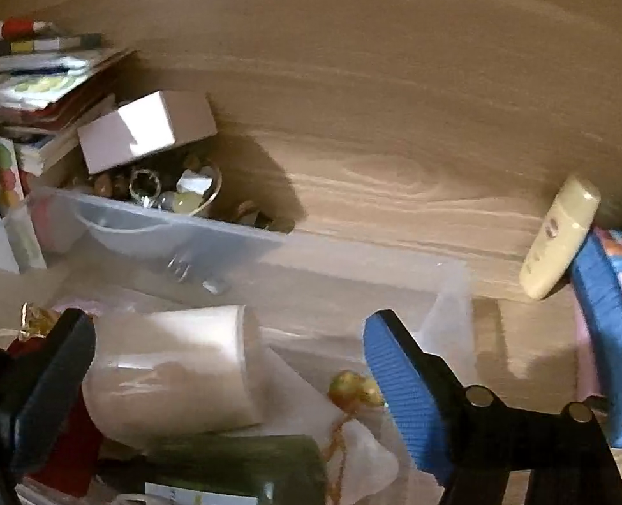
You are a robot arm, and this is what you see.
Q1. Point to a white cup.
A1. 183,364

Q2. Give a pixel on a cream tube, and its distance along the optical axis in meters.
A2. 559,236, 0.254 metres

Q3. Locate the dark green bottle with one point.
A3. 253,485

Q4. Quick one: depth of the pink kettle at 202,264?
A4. I don't see any pink kettle in this image.

